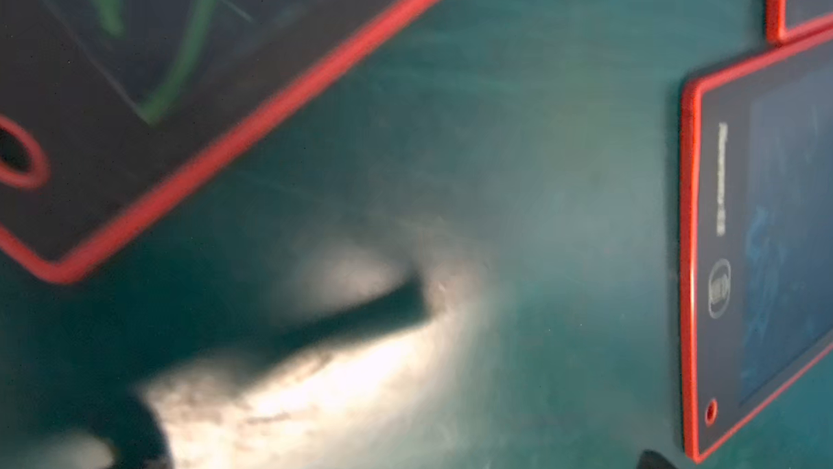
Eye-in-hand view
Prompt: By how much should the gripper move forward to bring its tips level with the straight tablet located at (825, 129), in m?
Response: 0.109

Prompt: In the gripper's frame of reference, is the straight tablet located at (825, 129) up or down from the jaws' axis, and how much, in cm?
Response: 2.8 up

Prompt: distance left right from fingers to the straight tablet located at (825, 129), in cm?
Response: 16.5 to the right

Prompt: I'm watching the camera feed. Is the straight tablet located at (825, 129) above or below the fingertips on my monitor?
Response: above

